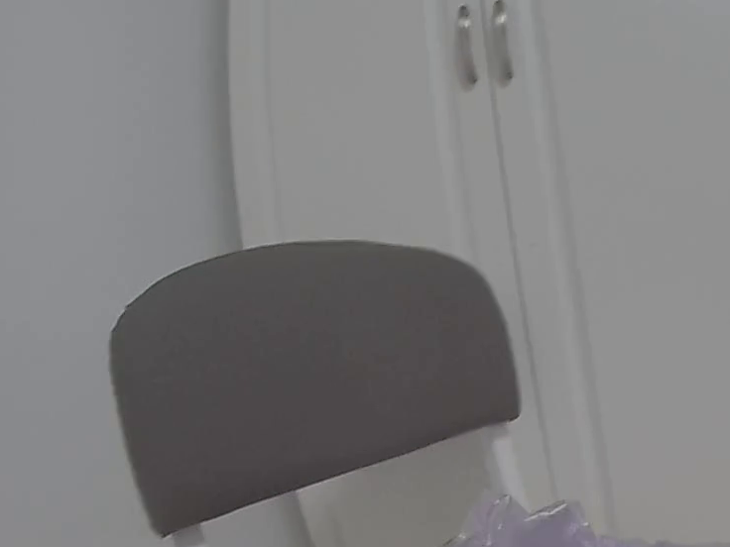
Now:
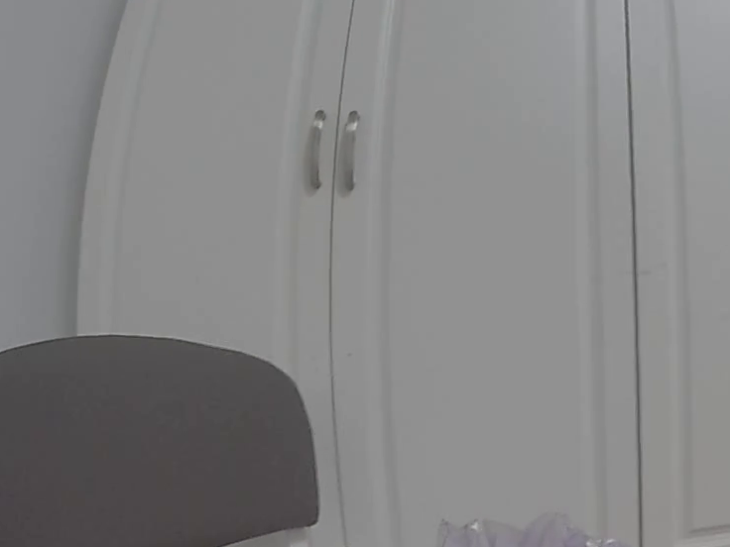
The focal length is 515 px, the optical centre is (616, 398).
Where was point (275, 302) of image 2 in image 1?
[448, 202]
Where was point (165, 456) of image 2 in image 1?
[365, 355]
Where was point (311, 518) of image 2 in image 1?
[512, 413]
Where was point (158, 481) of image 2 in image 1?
[360, 381]
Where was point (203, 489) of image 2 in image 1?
[407, 386]
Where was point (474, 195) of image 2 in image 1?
[641, 65]
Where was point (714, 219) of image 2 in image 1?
out of view
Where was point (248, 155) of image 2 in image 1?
[395, 63]
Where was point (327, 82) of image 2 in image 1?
out of view
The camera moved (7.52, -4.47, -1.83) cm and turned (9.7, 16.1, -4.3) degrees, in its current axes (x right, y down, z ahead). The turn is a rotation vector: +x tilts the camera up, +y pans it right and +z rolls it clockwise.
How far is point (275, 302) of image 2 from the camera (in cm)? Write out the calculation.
Same point in image 1: (448, 202)
Lens distortion: too large to triangulate
Estimated depth ~ 57.4 cm
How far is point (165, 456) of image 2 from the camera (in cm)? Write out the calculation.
Same point in image 1: (365, 355)
Lens distortion: too large to triangulate
Estimated depth ~ 37.2 cm
